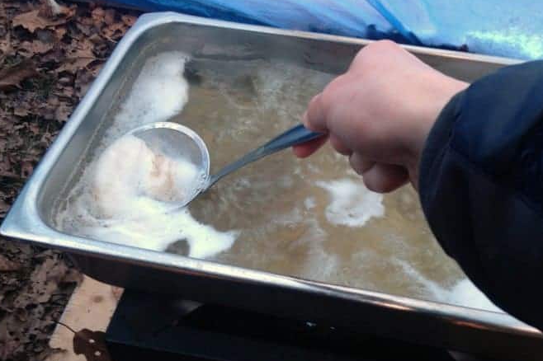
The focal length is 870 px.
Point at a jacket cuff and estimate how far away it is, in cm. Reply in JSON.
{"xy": [436, 147], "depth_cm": 66.6}
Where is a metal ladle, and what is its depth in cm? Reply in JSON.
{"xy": [200, 155], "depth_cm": 99.6}
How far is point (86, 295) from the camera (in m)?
1.193
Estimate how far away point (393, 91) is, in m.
0.732
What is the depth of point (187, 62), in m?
1.078
